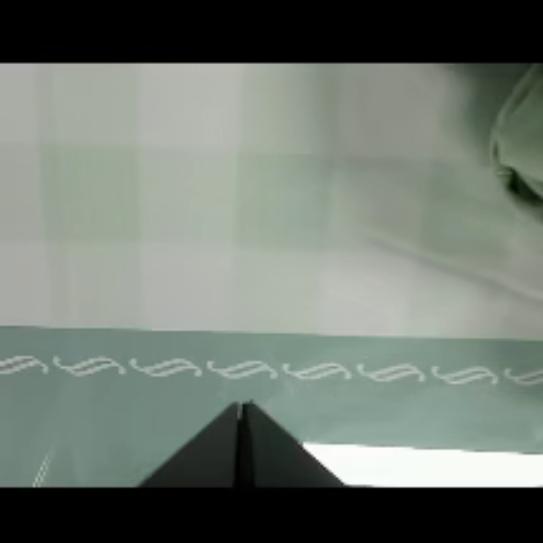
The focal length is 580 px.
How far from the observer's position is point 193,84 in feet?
0.77

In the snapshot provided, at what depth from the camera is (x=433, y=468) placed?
313mm

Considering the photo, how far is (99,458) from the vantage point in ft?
0.96

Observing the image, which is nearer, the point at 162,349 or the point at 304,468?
the point at 304,468

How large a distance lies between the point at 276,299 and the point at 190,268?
0.04 metres

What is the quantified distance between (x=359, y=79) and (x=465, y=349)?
0.458 ft

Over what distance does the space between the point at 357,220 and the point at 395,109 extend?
0.05m

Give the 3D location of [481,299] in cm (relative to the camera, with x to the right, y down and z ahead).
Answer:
(9.9, 1.3, 28.2)

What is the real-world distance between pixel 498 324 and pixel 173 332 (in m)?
0.16

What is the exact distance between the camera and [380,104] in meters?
0.25

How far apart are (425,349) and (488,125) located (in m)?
0.11

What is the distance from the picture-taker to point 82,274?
25.9 centimetres

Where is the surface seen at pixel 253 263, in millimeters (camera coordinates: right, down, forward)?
(-8, -3, 265)

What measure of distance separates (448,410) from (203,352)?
13.0 centimetres

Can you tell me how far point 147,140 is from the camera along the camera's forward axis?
24.1 centimetres

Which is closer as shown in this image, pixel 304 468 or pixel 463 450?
pixel 304 468

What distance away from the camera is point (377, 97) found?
9.63 inches

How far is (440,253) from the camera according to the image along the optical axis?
0.27m

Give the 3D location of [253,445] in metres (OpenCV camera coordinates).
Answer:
(-0.005, 0.048, 0.156)

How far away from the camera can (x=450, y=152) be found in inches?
10.08
